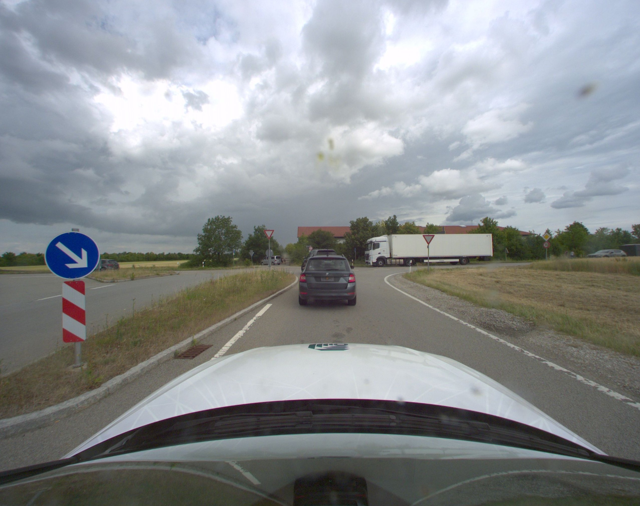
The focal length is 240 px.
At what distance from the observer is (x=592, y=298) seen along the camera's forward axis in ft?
25.6

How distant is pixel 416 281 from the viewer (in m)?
12.3

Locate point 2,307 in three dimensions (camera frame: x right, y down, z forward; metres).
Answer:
(-10.18, 1.73, 8.02)

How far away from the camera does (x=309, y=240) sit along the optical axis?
48.9 m

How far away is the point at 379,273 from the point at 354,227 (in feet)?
84.3

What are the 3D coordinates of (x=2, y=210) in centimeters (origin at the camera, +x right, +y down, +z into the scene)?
(-361, -47, 283)

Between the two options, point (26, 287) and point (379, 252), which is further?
point (379, 252)

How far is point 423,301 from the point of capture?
25.2ft

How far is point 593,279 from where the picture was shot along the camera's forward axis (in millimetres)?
11884

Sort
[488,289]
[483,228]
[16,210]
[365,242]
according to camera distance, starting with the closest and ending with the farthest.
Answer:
[16,210] → [488,289] → [365,242] → [483,228]

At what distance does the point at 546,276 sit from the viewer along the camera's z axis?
13.5 m

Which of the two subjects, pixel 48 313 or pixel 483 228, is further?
pixel 483 228

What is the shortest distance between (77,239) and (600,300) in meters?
12.8

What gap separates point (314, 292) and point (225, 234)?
36002mm

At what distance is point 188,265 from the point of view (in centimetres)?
3923

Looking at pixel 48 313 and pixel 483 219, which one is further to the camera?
pixel 483 219

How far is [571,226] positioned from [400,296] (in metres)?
59.8

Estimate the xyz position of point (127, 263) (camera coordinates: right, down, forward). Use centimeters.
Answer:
(-259, 14, 332)

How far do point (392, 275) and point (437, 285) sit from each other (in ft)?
18.7

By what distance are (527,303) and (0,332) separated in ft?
42.4

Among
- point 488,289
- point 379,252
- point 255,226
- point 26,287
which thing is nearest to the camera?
point 488,289

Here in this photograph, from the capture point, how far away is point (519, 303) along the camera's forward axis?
23.6 feet

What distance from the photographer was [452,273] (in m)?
16.6
